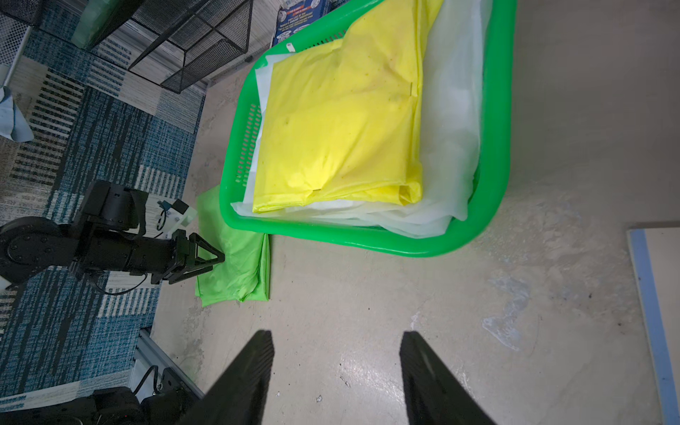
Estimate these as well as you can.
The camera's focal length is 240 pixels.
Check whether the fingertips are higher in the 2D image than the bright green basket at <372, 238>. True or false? false
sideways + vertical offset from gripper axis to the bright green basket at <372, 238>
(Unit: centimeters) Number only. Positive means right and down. [+3.0, +2.6]
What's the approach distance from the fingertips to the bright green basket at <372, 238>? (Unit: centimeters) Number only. 11.6
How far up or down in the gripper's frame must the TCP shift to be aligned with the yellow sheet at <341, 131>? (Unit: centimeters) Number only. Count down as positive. -4.8
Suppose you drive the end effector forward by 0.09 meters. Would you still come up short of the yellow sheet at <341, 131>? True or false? true
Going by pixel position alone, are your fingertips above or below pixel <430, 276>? below
